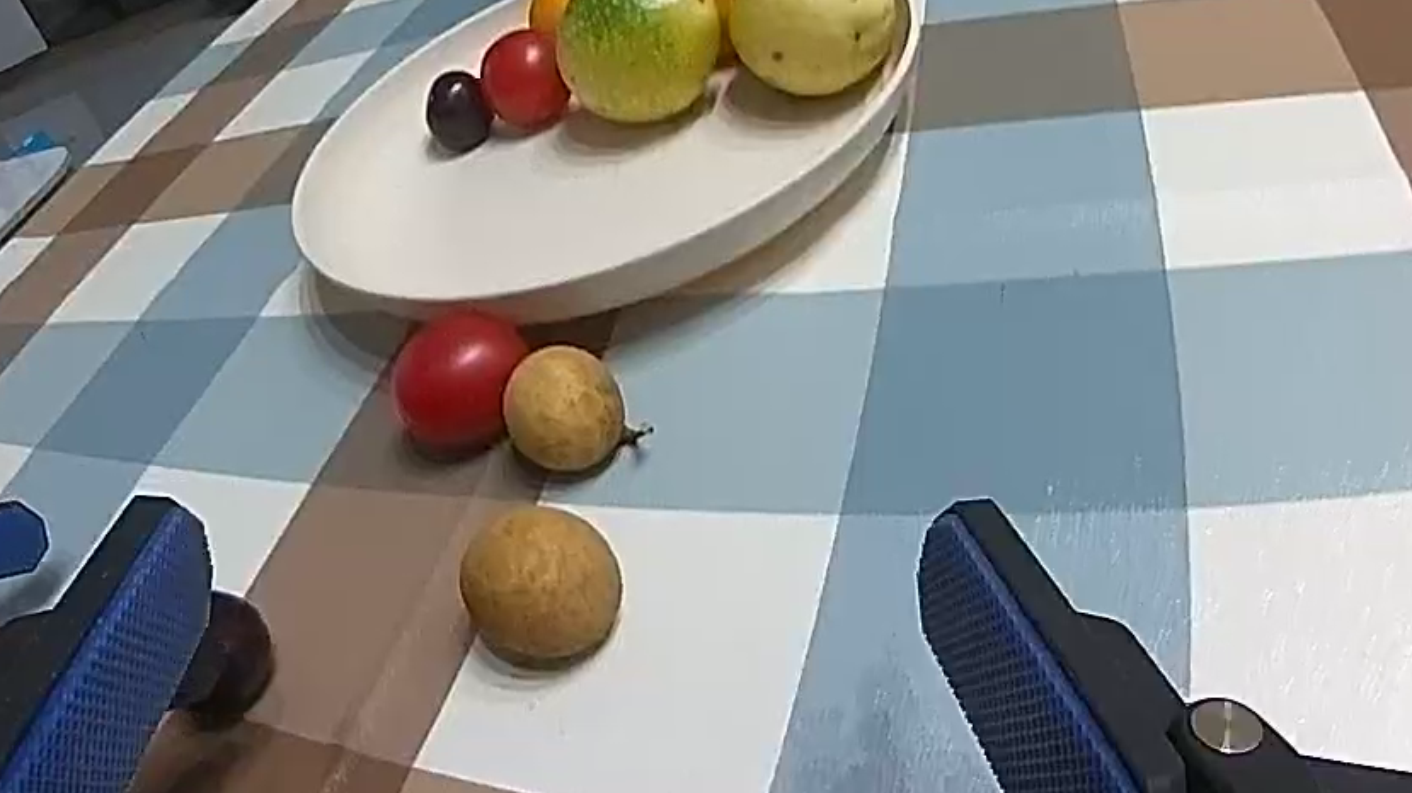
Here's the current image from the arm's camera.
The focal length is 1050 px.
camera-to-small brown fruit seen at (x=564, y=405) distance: 191 mm.
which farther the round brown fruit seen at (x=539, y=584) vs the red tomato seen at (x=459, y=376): The red tomato.
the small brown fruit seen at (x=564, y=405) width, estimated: 23 mm.
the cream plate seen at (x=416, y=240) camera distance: 294 mm.
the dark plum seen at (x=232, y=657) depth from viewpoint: 176 mm.
